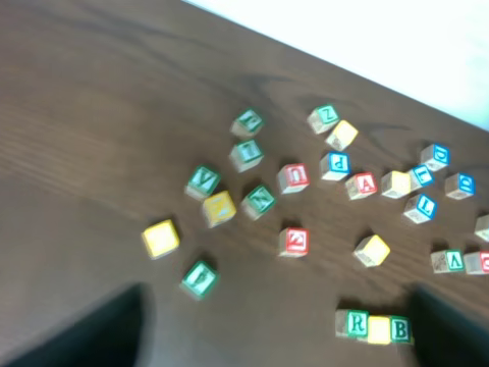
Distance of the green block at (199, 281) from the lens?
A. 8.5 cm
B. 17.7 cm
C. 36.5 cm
C
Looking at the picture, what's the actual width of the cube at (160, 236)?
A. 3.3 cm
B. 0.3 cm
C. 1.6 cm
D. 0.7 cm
A
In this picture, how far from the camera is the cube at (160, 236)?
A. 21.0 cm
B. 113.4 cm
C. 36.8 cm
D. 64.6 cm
C
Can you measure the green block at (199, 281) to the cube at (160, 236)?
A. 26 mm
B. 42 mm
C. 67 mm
C
